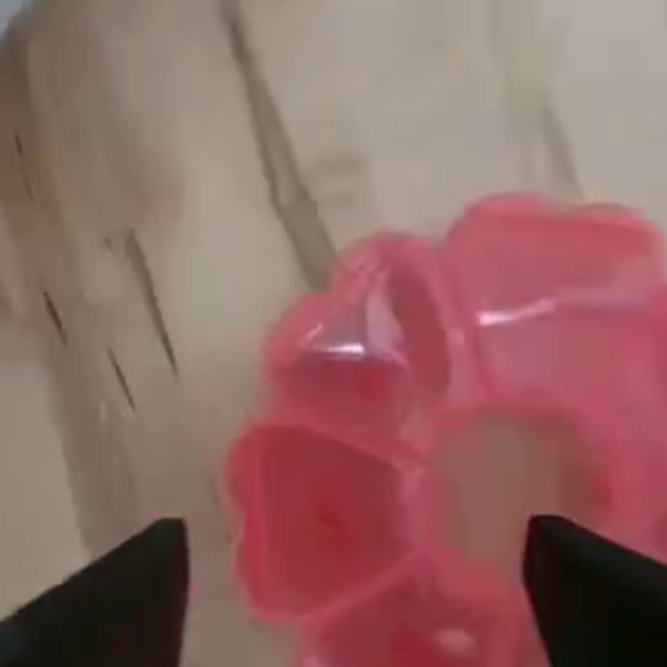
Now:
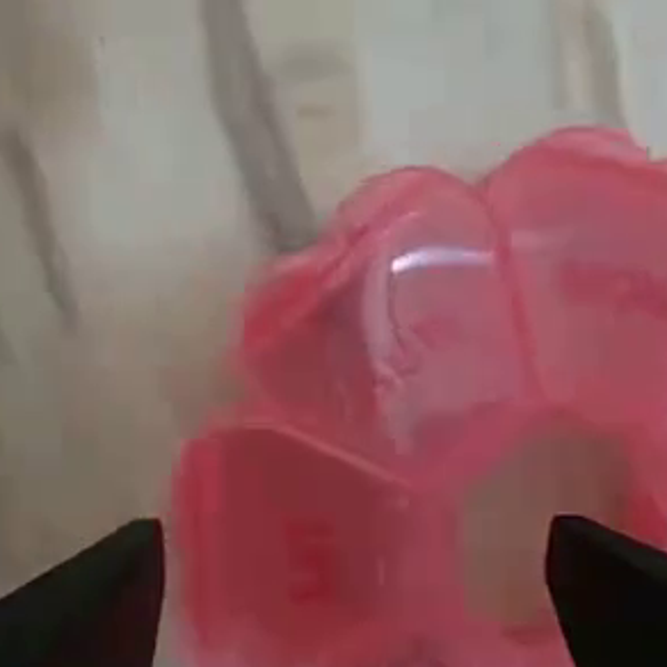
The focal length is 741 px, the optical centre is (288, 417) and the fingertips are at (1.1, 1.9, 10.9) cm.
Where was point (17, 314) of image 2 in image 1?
[133, 358]
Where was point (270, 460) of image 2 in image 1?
[296, 447]
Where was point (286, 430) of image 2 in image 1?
[306, 424]
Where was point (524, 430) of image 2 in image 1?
[482, 414]
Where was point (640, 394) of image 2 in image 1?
[572, 381]
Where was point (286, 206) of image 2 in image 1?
[323, 265]
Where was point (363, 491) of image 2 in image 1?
[366, 465]
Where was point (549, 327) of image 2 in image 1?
[495, 338]
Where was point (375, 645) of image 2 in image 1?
[383, 584]
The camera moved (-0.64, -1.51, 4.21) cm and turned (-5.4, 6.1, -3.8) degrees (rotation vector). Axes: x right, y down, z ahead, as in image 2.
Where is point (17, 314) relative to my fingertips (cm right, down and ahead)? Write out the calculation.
Match in image 1: (133, 358)
Lens distortion: small
Corrected for the turn = (133, 358) rotated by (5.4, -6.1, 3.8) degrees = (53, 271)
Parallax in y = 271 - 314 = -43 px
Pixels from centre = 271 - 417 = -146 px
Depth = (focal length × move down - pixels from centre × move ahead) / parallax = (741 × (-1.51) - (-146) × 4.21) / (-43) = (-1118.91 - (-614.66)) / (-43) = -504.25 / (-43) = 11.7 cm
Right of the camera = (x - centre x) × depth / focal length = (17 - 288) × 11.7 / 741 = -4.3 cm
Down from the camera = (y - centre y) × depth / focal length = (314 - 417) × 11.7 / 741 = -1.6 cm
From the fingertips = (right, down, depth) - fingertips = (-4.3, -1.6, 11.7) - (1.1, 1.9, 10.9) = (-5.4, -3.5, 0.8) cm
Between the fingers? no
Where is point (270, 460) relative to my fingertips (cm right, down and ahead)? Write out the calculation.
Match in image 1: (296, 447)
Lens distortion: small
Corrected for the turn = (296, 447) rotated by (5.4, -6.1, 3.8) degrees = (217, 375)
Parallax in y = 375 - 460 = -85 px
Pixels from centre = 375 - 417 = -42 px
Depth = (focal length × move down - pixels from centre × move ahead) / parallax = (741 × (-1.51) - (-42) × 4.21) / (-85) = (-1118.91 - (-176.82)) / (-85) = -942.09 / (-85) = 11.1 cm
Right of the camera = (x - centre x) × depth / focal length = (270 - 288) × 11.1 / 741 = -0.3 cm
Down from the camera = (y - centre y) × depth / focal length = (460 - 417) × 11.1 / 741 = 0.6 cm
From the fingertips = (right, down, depth) - fingertips = (-0.3, 0.6, 11.1) - (1.1, 1.9, 10.9) = (-1.4, -1.3, 0.2) cm
Between the fingers? maybe
